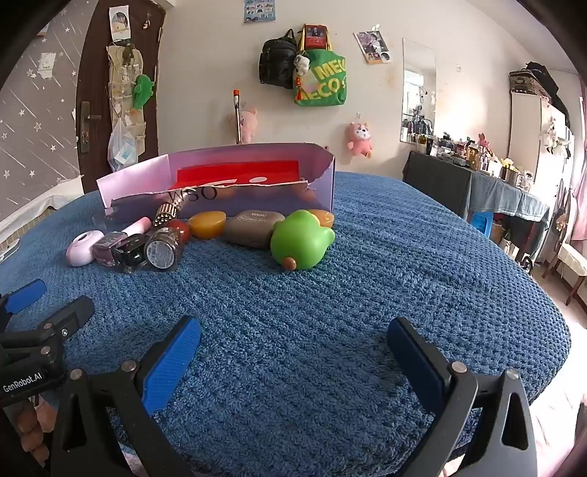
The image puts pixel (x=307, y=97) at a depth of 106.9 cm.
The z-distance from the camera to the brown case at pixel (x=253, y=228) is 18.2 cm.
Behind the green toy at pixel (x=303, y=240), at a greater camera distance, sits the cluttered side table at pixel (x=477, y=176), by 64.3 cm.
The camera depth at pixel (x=201, y=238) is 19.6 cm.
